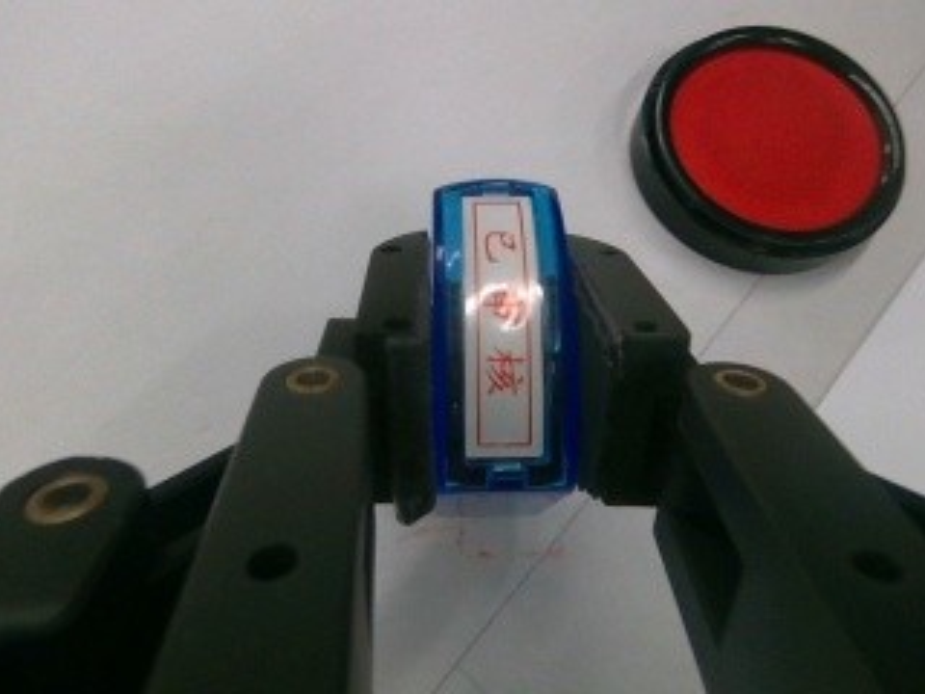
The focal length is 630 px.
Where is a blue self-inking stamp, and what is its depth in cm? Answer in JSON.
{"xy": [504, 348], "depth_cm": 9.9}
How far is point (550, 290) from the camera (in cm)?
10.1
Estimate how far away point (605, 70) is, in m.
0.181
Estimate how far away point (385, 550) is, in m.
0.139
